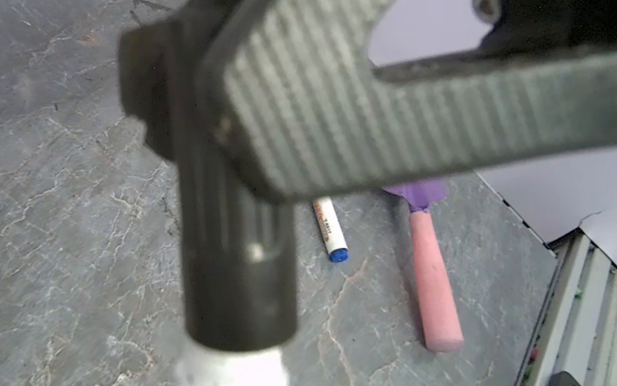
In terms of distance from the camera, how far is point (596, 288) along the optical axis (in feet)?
1.949

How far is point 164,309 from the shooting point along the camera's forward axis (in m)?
0.288

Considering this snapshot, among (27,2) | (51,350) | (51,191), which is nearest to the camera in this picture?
(51,350)

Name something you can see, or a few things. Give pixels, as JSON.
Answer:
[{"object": "black pen cap", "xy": [235, 271]}]

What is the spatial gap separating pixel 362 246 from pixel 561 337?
0.712 ft

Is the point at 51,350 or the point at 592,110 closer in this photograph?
the point at 592,110

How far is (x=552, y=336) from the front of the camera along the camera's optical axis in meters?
0.500

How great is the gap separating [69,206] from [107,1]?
194mm

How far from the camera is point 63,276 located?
0.260m

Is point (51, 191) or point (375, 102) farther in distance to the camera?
point (51, 191)

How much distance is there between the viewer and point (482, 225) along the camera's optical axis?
21.00 inches

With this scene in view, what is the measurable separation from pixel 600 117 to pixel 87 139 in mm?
313

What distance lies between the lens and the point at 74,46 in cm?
34.8

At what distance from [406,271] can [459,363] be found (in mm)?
72

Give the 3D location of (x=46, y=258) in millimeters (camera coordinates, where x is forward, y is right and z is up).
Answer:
(259, -146, -34)

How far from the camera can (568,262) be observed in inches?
23.89

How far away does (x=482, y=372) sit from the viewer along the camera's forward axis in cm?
42.0

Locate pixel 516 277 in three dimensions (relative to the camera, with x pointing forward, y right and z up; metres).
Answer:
(0.517, 0.184, -0.072)
